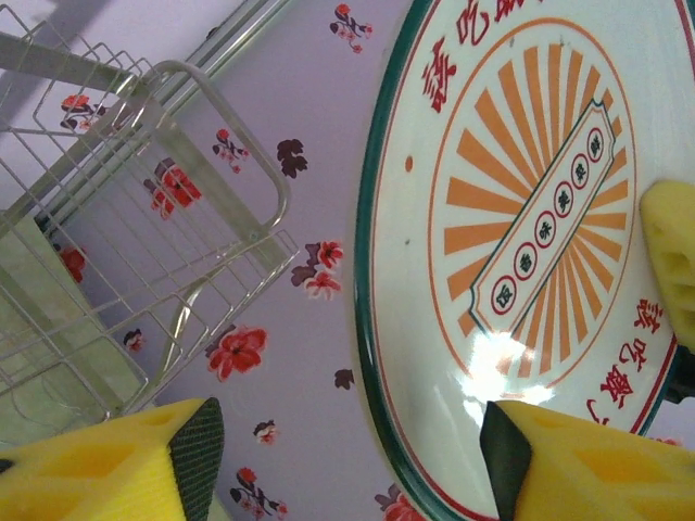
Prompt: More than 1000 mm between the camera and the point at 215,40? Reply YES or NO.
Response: NO

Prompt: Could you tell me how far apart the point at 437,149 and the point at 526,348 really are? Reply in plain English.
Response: Best guess: 72 mm.

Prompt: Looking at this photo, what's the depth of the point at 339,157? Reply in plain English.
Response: Around 608 mm.

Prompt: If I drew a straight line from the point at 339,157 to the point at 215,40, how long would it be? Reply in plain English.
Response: Best guess: 239 mm.

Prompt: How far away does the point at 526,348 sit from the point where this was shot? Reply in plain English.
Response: I'd estimate 133 mm.

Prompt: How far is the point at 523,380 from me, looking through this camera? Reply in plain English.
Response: Around 133 mm.

